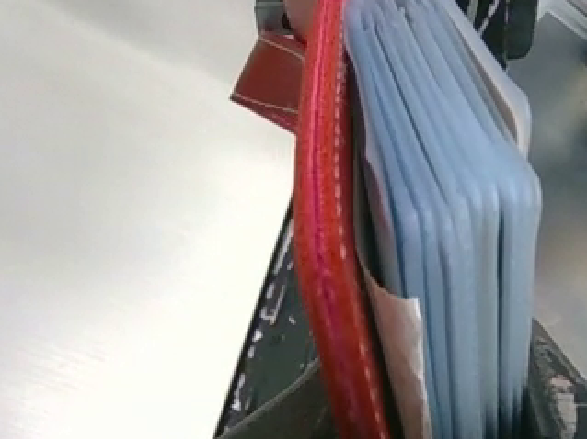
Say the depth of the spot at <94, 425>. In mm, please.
The spot at <94, 425> sits about 478 mm away.

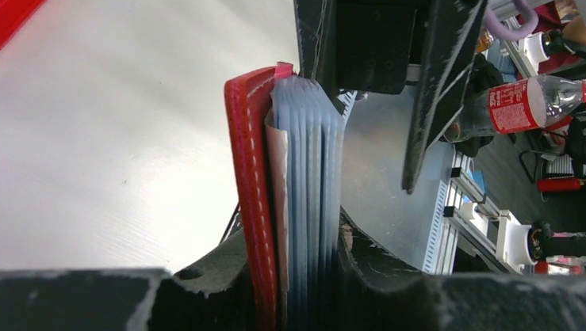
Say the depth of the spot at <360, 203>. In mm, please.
The spot at <360, 203> sits about 644 mm away.

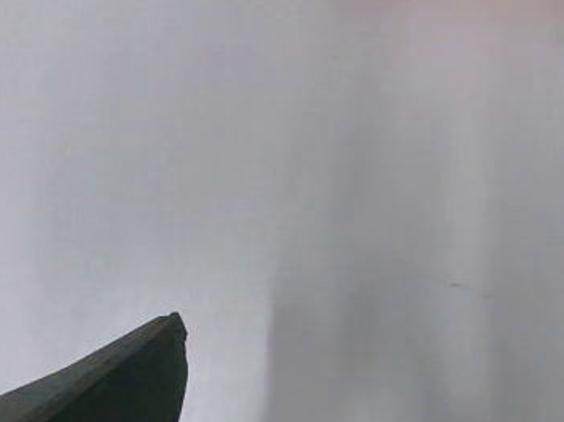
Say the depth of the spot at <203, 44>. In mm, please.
The spot at <203, 44> sits about 209 mm away.

